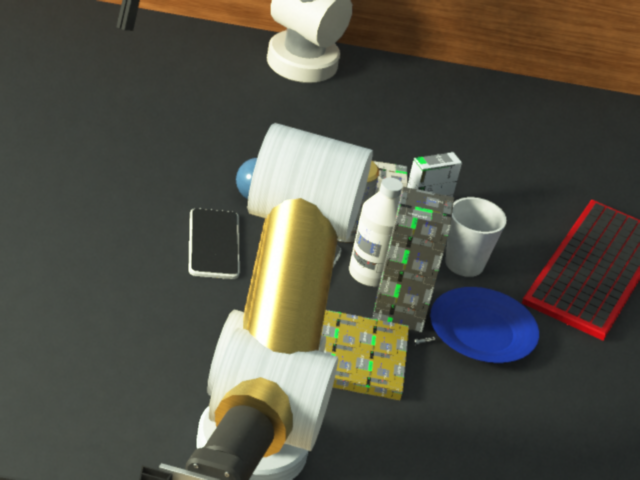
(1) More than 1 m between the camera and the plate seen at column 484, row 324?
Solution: yep
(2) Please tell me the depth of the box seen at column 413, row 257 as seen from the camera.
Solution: 2.03 m
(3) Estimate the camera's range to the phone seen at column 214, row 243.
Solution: 2.18 m
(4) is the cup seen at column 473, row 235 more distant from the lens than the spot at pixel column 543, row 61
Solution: nope
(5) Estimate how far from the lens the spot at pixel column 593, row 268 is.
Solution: 2.26 m
